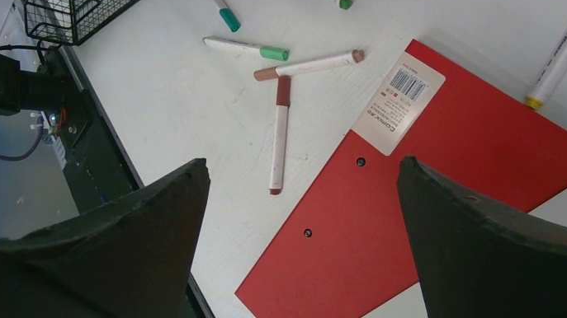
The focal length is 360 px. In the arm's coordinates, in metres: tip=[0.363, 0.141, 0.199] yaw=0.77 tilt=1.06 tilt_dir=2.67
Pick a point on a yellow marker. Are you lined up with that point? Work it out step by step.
Yellow marker: pixel (564, 54)
Going straight down, the gripper lands at: (410, 161)
Gap right in the picture ~ 0.113 m
Gap up in the picture ~ 0.076 m
Picture right, in the arm's axes = (cos(yaw), sin(yaw)) = (cos(0.77), sin(0.77)) = (0.718, 0.696)
Picture up, in the arm's axes = (-sin(yaw), cos(yaw)) = (-0.696, 0.718)
Move = gap right * picture right + gap up * picture up = 0.113 * (0.718, 0.696) + 0.076 * (-0.696, 0.718) = (0.028, 0.133) m
New position = tip + move = (0.363, 0.141) + (0.028, 0.133) = (0.391, 0.274) m
Length of the move = sqrt(0.028**2 + 0.133**2) = 0.136 m
Lined up (within 0.02 m)? 0.136 >= 0.02, so no
